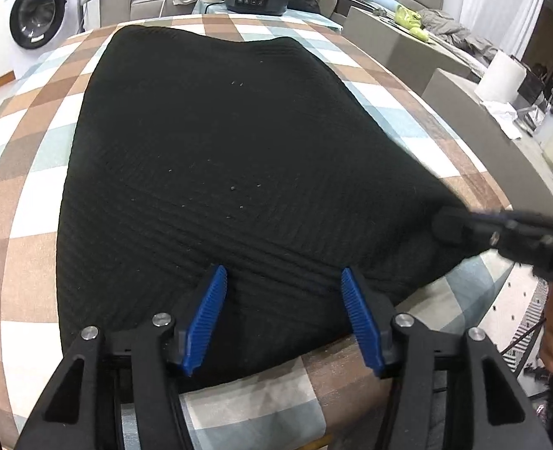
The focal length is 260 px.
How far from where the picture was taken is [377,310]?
9.1 cm

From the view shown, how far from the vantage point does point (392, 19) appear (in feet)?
3.135

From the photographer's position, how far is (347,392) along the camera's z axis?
0.448 ft

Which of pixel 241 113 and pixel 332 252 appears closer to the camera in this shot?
pixel 332 252

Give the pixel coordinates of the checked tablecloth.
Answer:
[11,200]

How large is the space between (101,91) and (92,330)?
26.2cm

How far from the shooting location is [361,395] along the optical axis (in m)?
0.136

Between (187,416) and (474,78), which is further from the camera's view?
(474,78)

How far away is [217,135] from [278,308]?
0.147 metres

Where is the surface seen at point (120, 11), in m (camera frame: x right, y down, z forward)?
(-1.099, -1.424, 1.054)

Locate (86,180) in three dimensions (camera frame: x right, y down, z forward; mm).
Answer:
(-149, -31, 160)

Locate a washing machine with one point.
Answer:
(35, 15)

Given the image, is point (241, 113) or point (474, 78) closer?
point (241, 113)

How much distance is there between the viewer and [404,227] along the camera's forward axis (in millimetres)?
181

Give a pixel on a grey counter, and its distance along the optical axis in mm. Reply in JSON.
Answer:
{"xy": [458, 86], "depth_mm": 406}

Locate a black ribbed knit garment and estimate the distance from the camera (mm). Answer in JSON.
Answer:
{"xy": [216, 149], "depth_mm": 198}

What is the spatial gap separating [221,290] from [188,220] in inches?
2.28

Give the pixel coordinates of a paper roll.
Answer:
(500, 74)

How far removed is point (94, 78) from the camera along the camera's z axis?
0.214 meters

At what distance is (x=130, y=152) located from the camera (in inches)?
7.12

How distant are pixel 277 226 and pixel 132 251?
9.6 cm

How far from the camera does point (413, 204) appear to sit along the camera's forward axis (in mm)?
186
